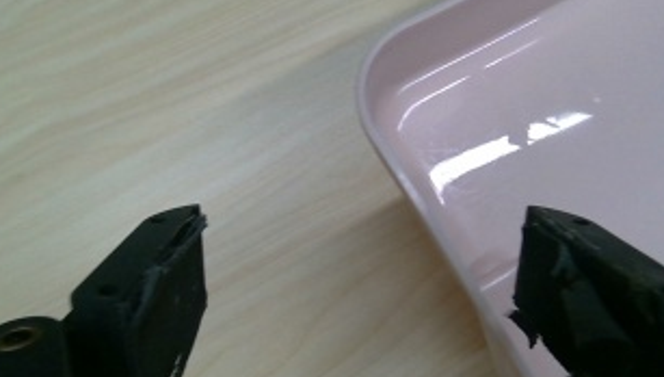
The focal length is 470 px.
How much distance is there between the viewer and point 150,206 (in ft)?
0.756

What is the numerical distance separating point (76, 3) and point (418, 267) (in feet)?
0.746

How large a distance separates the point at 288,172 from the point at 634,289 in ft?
0.583

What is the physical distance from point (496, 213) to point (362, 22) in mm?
119

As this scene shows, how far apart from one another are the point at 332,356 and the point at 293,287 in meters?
0.037

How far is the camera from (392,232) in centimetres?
22.8

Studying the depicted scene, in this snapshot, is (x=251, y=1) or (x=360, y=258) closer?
(x=360, y=258)

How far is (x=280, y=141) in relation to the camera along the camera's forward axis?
237mm

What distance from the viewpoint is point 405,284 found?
8.77 inches

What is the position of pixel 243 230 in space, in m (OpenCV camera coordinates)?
(-0.043, 0.021, 0.228)

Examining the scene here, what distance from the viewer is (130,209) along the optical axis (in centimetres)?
23.0

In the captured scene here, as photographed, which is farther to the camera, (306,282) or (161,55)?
(161,55)

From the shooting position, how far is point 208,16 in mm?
251

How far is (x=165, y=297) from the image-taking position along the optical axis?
7.6cm

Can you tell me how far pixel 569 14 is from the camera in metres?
0.244

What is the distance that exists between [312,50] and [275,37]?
2.1 cm

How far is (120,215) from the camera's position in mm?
230

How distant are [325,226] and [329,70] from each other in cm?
8.0

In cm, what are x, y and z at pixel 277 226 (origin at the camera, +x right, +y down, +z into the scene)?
(-2.6, 1.9, 22.8)

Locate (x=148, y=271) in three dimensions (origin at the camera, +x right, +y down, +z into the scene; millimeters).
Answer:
(-29, 13, 73)
